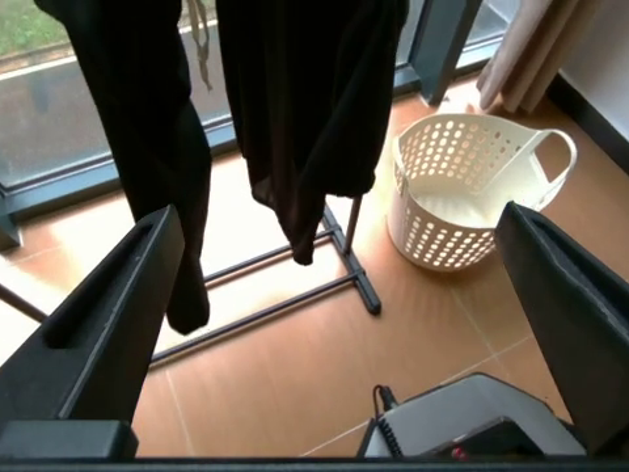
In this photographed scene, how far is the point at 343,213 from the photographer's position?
1.364 m

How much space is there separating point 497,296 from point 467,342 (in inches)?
6.93

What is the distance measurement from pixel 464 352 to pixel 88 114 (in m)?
1.283

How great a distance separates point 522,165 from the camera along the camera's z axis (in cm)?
119.9

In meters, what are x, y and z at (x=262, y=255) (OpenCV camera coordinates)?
(-0.152, 0.056, 1.256)

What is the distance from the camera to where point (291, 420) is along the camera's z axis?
105.8 cm

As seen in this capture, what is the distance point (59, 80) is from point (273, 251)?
2.441 feet

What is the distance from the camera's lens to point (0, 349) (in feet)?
3.824

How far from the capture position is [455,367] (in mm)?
1138

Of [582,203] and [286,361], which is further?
[582,203]

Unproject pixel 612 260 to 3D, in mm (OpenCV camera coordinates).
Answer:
(927, 76, 1317)

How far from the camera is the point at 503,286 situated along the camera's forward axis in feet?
4.120

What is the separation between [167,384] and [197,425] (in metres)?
0.134

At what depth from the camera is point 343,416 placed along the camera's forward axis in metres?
1.069

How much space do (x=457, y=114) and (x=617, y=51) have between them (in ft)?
2.316

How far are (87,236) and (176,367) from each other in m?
0.534

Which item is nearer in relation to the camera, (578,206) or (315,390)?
(315,390)

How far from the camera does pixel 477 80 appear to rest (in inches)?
62.13

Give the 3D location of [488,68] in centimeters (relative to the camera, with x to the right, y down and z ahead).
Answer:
(61.5, -59.3, 150.6)

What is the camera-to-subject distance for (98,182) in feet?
4.438
